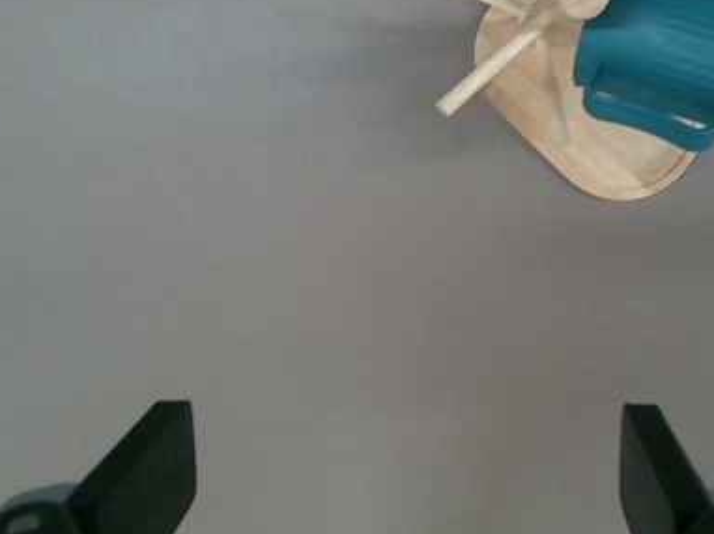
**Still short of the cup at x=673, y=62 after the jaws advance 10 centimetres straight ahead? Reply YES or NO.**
YES.

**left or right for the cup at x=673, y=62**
Right!

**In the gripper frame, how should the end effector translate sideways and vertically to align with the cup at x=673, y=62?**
12.5 centimetres to the right and 10.1 centimetres up.

